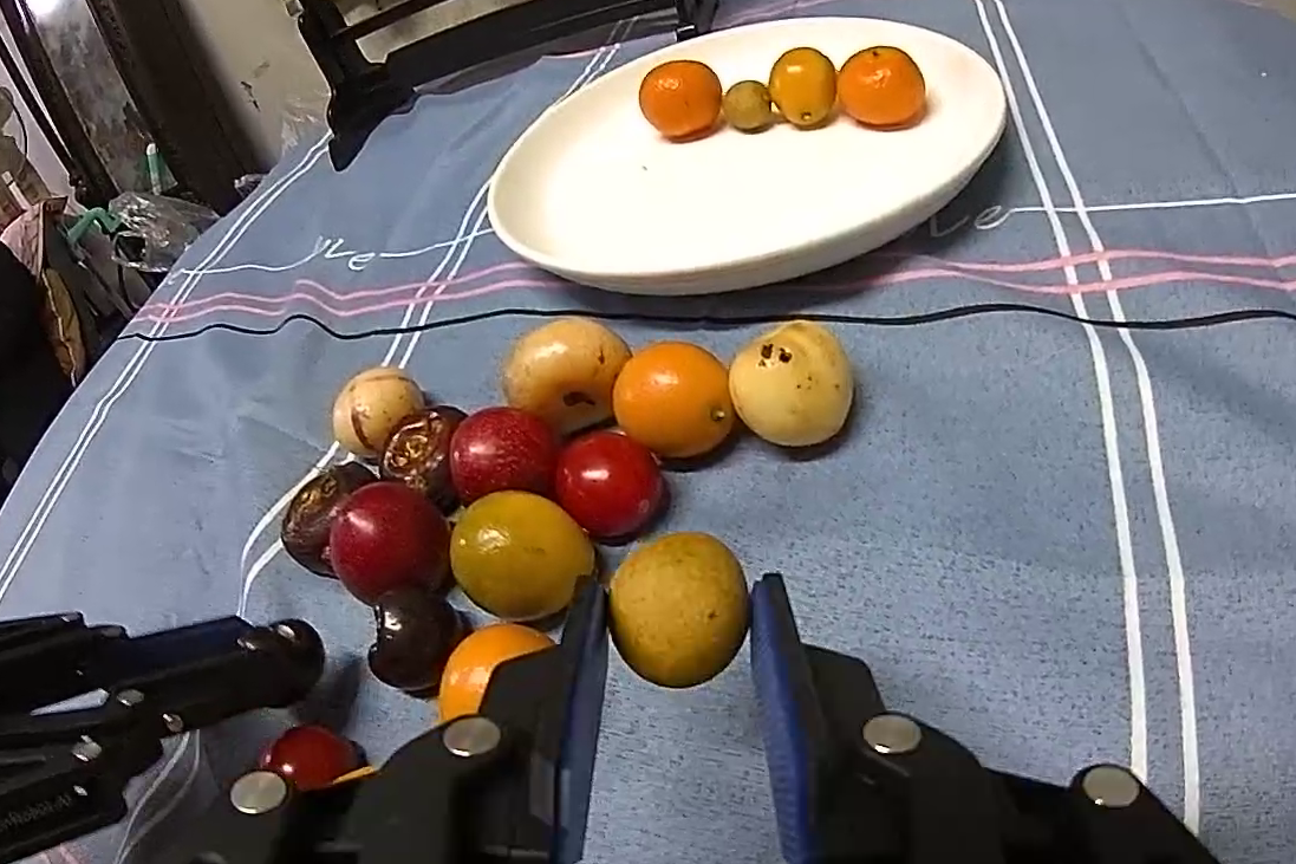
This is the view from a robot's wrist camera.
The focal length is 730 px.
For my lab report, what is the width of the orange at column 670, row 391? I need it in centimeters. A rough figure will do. roughly 4 centimeters
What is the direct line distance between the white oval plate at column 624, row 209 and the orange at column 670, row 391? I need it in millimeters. About 162 millimeters, straight-line.
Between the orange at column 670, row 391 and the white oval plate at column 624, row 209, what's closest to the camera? the orange
